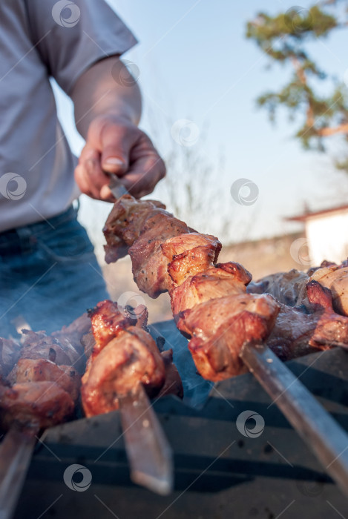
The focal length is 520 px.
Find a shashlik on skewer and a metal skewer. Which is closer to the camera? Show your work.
Shashlik on skewer: pixel (124, 359), depth ≈ 33.8 cm
Metal skewer: pixel (145, 443), depth ≈ 25.6 cm
Compare the depths: 25.6 < 33.8
Closer: metal skewer
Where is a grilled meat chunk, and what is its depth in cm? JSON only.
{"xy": [226, 331], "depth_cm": 34.0}
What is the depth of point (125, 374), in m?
0.338
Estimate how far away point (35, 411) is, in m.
0.334
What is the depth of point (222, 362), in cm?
33.6
